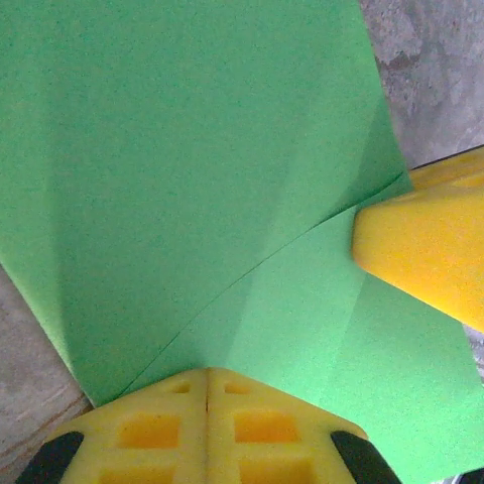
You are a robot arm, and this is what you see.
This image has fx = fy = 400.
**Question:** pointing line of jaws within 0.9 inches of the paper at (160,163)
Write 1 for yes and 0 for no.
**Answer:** 0

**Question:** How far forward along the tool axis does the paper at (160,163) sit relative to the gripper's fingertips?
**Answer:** about 0.5 centimeters

